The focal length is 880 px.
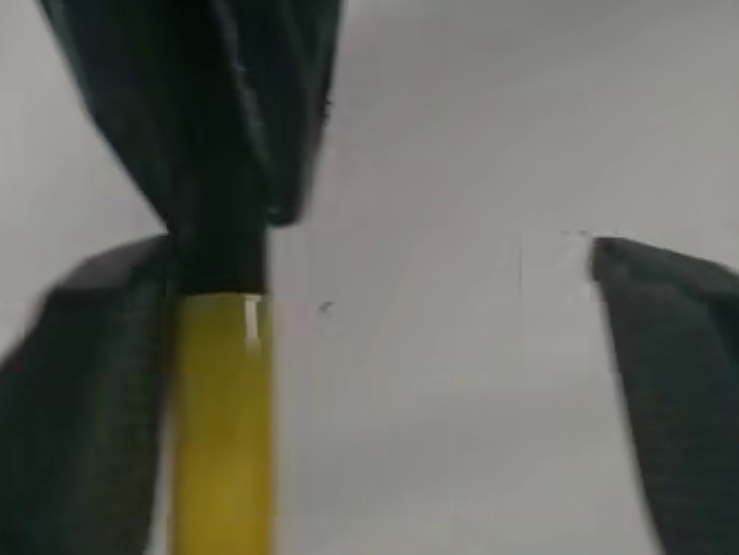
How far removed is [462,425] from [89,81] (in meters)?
0.106

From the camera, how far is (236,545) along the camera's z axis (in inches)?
3.59

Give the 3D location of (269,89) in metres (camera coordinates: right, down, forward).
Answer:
(-0.011, -0.021, 0.093)

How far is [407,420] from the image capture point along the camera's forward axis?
0.570 feet

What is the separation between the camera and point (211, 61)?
97 millimetres

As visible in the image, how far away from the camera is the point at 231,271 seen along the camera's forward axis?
0.095 m

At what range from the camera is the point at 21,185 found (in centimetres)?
24.8

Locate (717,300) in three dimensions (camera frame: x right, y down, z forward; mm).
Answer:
(31, 2, 80)

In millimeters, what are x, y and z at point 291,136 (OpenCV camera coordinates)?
(-9, -16, 95)

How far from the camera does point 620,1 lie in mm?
187

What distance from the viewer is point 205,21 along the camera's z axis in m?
0.096

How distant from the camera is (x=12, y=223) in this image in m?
0.243

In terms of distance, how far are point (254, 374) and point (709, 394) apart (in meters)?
0.044

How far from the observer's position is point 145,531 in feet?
0.297
